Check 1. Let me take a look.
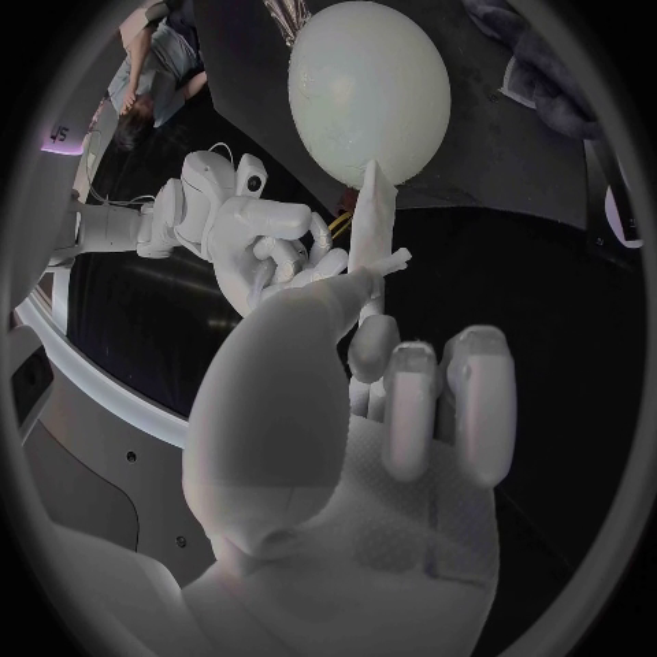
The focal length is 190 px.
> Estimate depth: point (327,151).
about 146mm
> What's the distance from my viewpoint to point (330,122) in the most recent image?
about 119mm
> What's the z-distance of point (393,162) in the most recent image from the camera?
about 139mm
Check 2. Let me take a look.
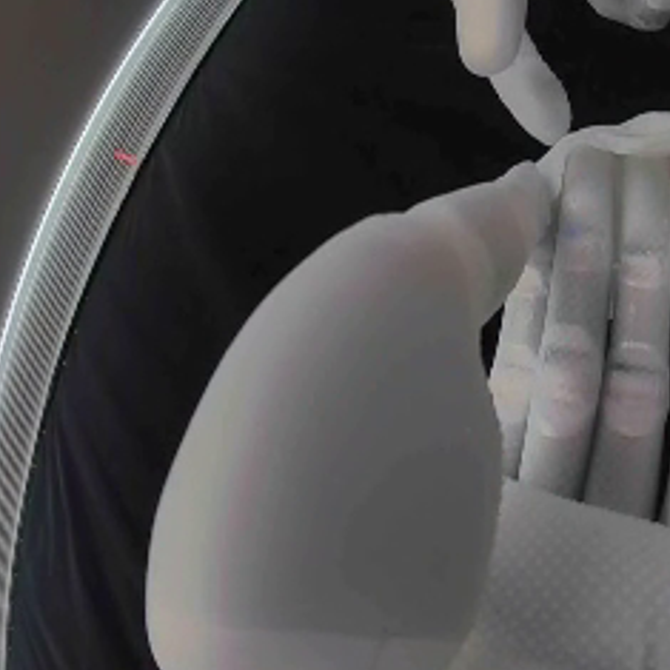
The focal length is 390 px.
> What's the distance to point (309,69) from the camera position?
about 850mm
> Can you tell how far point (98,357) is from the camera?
about 1080mm
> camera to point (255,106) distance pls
about 921mm
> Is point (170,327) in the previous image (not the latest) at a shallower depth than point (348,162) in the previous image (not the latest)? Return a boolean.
false
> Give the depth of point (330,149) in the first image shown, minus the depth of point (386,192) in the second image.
-523mm
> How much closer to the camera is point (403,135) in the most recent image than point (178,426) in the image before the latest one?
226mm
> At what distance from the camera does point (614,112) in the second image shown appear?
about 474mm
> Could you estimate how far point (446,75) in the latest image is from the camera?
about 650mm
